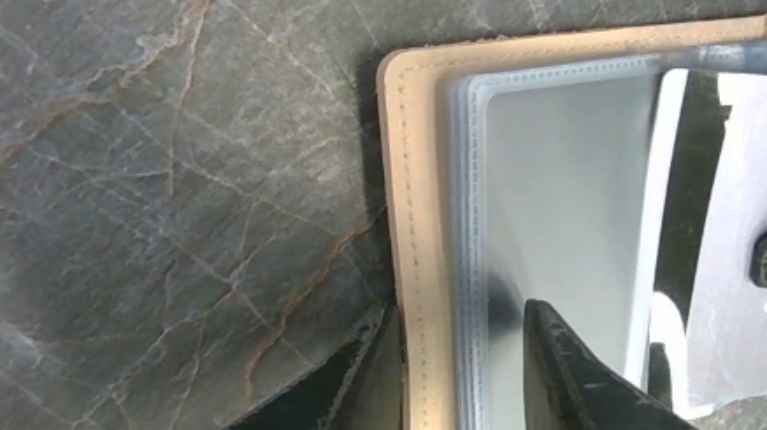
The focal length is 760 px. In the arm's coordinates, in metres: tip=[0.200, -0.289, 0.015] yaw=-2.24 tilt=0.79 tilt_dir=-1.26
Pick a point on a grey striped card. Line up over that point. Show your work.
Grey striped card: at (748, 241)
Going straight down, the gripper lands at: (454, 317)
Error right in the picture ≈ 0.080 m
Error up in the picture ≈ 0.005 m
Picture right, in the arm's axes = (cos(yaw), sin(yaw)) = (cos(-2.24), sin(-2.24)) = (-0.620, -0.784)
Picture up, in the arm's axes = (-sin(yaw), cos(yaw)) = (0.784, -0.620)
Move = error right × picture right + error up × picture up = 0.080 × (-0.620, -0.784) + 0.005 × (0.784, -0.620) = (-0.046, -0.066) m
Goal = tip + move = (0.200, -0.289) + (-0.046, -0.066) = (0.154, -0.355) m
Distance to move = √((-0.046)² + (-0.066)²) = 0.080 m
Lined up to begin with (within 0.02 m)? 0.080 ≥ 0.02, so no
